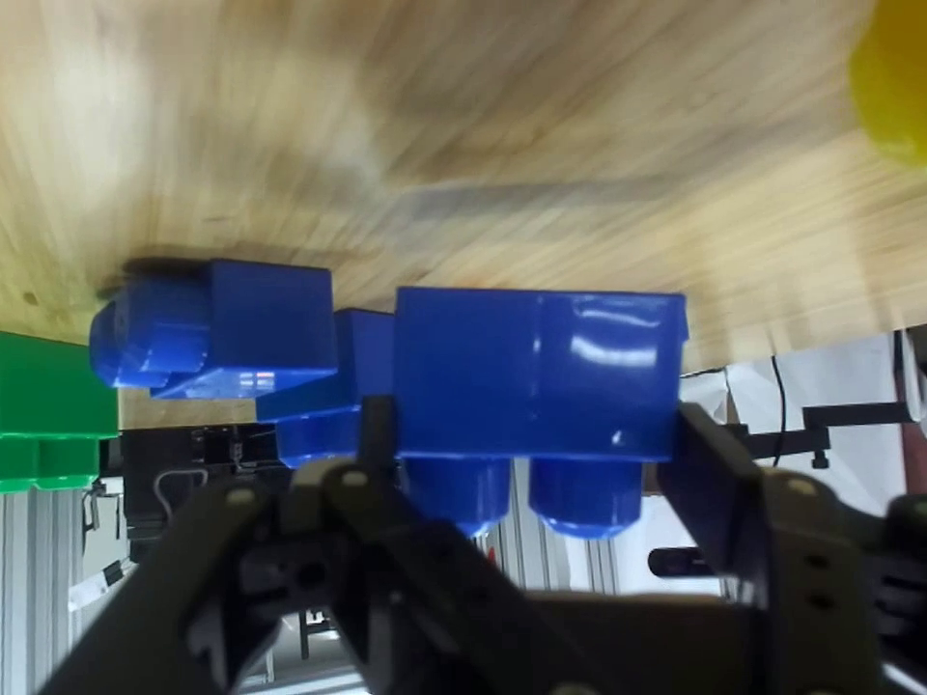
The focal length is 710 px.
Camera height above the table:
5.8 cm
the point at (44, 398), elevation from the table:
2.3 cm
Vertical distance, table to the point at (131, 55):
0.0 cm
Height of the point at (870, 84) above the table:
1.6 cm
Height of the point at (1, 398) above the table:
2.4 cm
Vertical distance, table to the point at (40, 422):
3.2 cm
